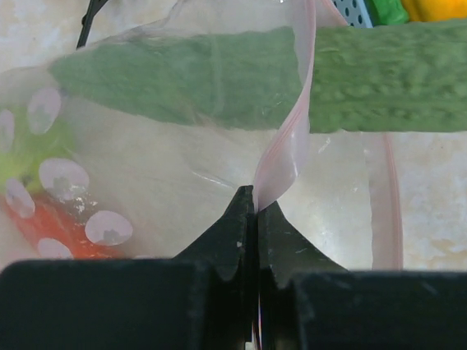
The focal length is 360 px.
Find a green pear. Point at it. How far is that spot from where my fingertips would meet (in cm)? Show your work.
Where the fingertips would meet: at (254, 199), depth ≈ 14.9 cm
Green pear: at (3, 152), depth ≈ 30.2 cm
Ahead = object depth − fingertip depth = 30.2 − 14.9 = 15.3 cm
Right of the fingertips ≈ -21.6 cm
Down from the fingertips ≈ -2.0 cm
Total distance = √(ahead² + right² + down²) = √(15.3² + (-21.6)² + (-2.0)²) = 26.5 cm
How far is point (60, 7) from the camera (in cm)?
32.9
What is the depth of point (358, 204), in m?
0.37
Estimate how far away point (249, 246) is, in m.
0.09
